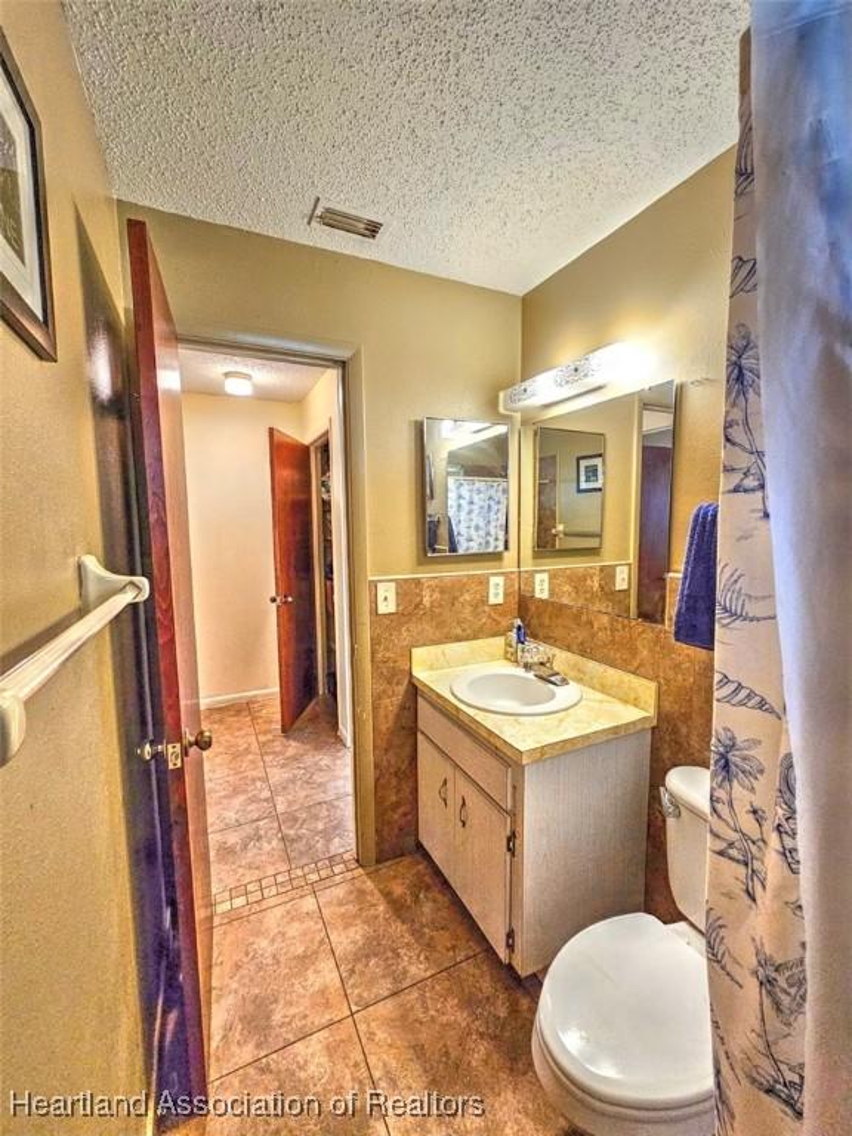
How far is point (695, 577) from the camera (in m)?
1.026
